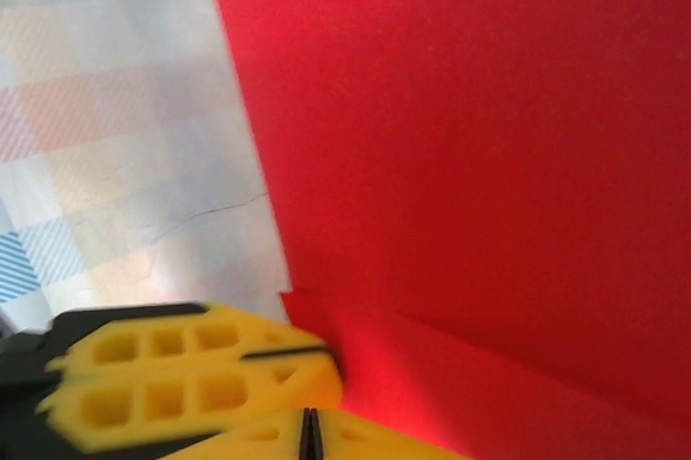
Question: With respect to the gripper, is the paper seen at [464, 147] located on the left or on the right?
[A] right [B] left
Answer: A

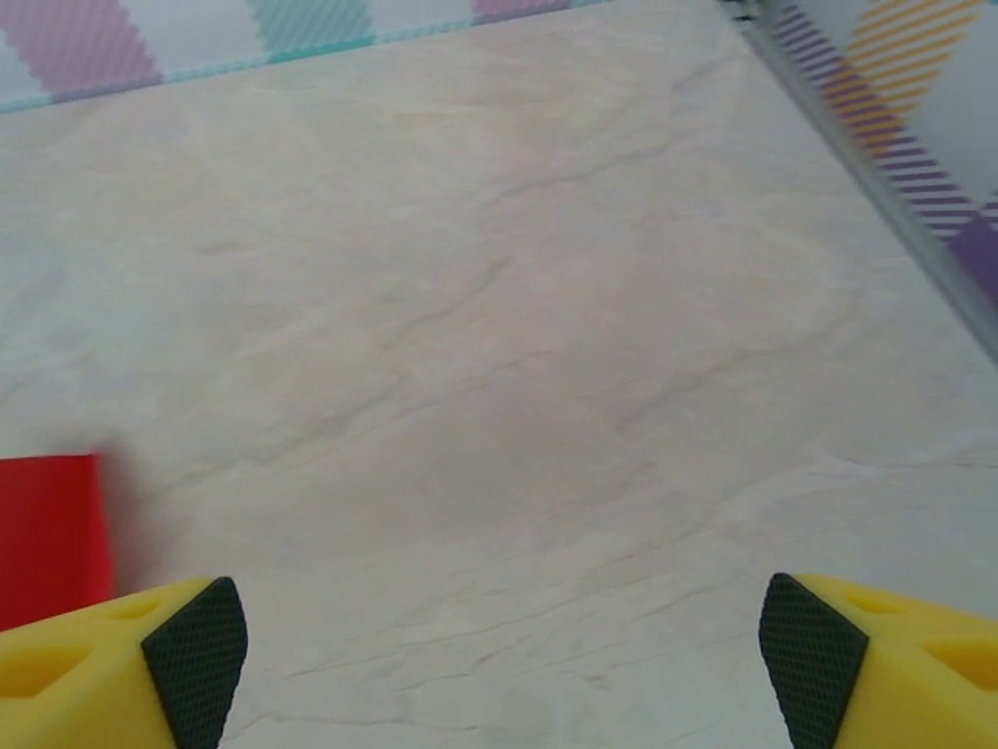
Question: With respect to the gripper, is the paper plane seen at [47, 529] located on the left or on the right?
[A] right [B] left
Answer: B

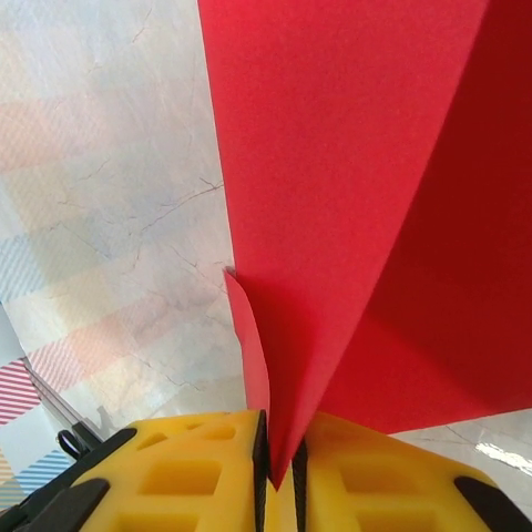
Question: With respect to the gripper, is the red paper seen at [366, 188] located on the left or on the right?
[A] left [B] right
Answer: B

